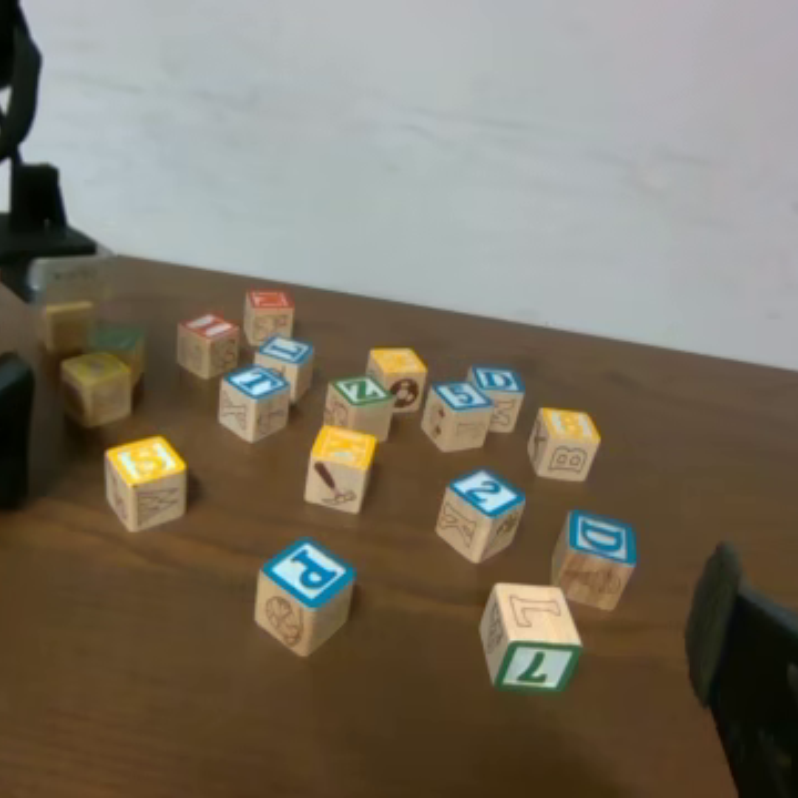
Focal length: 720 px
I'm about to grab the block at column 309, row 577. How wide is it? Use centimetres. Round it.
4cm.
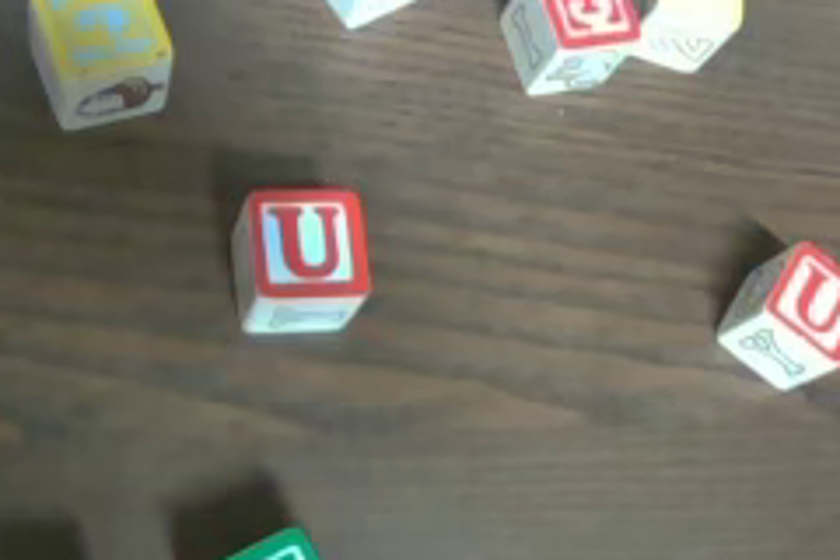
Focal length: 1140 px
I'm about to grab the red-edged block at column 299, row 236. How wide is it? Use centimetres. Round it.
3cm.
